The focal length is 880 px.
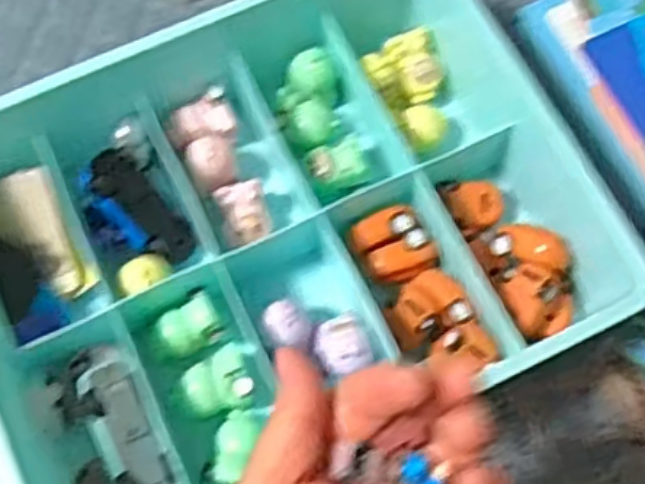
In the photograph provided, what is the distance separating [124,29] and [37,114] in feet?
0.356

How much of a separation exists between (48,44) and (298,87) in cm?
16.6

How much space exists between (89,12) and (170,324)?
0.223m

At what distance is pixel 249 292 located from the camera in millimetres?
476

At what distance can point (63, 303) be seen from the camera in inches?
18.57

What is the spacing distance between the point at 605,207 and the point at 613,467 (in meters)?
0.142

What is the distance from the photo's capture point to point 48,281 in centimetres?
47.2

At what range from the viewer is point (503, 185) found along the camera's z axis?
50.7 cm

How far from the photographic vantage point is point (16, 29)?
547mm

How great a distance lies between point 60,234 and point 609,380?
30.5cm

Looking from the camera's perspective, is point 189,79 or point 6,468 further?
point 189,79

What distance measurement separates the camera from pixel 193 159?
0.480 metres

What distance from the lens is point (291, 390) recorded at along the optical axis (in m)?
0.299

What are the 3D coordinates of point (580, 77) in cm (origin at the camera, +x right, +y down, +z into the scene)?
(15.2, -9.7, 51.9)

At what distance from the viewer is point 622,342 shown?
18.11 inches

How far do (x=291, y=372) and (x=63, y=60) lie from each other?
1.057 ft

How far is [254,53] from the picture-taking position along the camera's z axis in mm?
505

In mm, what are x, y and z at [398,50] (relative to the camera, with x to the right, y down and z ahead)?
(44, -112, 509)

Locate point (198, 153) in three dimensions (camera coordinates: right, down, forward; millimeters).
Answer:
(-69, -49, 480)
